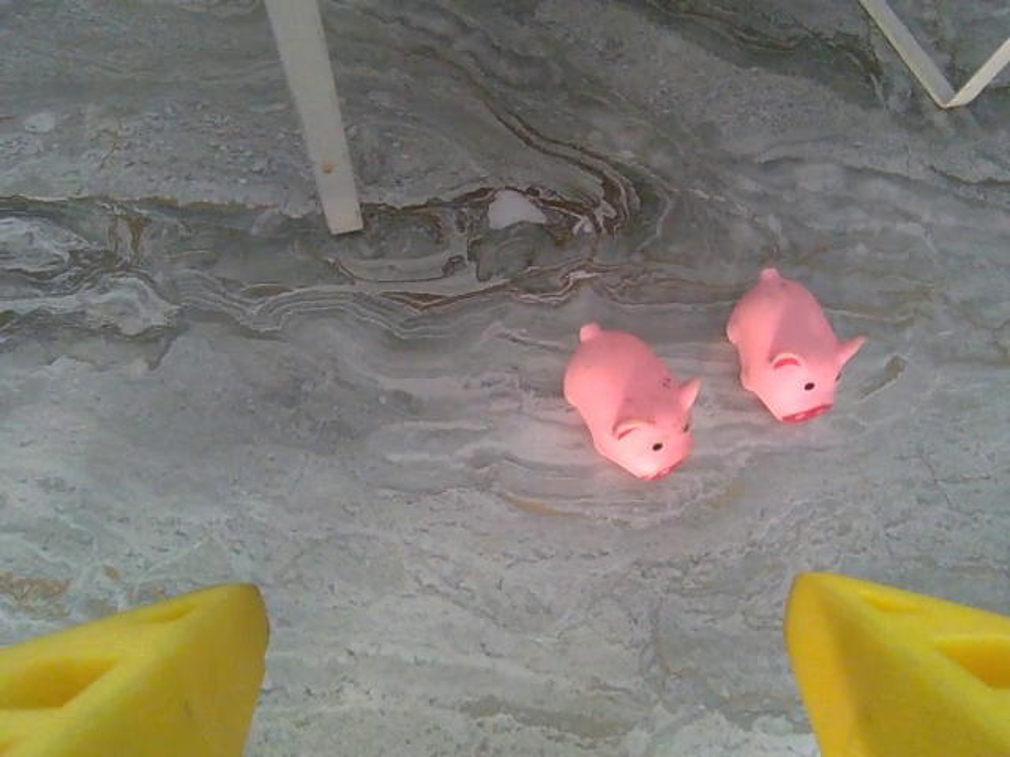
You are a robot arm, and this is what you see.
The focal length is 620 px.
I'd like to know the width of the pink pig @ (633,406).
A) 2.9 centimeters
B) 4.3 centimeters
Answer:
B)
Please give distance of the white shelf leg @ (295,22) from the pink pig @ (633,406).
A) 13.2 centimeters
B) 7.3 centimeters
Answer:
A)
